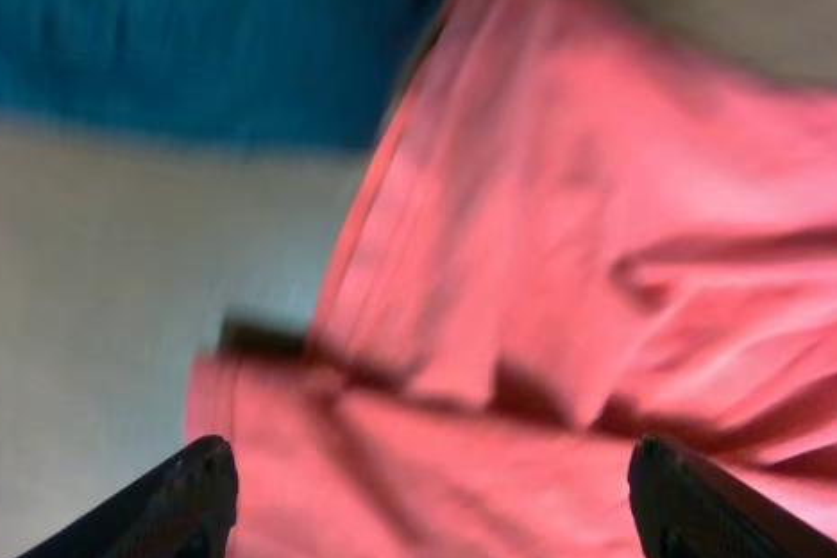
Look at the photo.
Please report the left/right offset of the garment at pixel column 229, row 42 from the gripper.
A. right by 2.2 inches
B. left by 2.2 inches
B. left by 2.2 inches
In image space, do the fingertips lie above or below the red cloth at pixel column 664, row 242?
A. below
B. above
A. below
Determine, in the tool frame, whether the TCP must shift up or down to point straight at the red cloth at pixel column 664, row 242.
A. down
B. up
A. down
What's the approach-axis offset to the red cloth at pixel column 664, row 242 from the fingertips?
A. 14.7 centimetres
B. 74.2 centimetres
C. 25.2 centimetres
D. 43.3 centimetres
A. 14.7 centimetres
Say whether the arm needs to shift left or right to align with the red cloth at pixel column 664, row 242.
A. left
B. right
B. right
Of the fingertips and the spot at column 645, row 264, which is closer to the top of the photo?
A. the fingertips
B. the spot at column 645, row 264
B. the spot at column 645, row 264
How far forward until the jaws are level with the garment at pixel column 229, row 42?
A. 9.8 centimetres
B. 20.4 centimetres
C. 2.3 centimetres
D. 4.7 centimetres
A. 9.8 centimetres
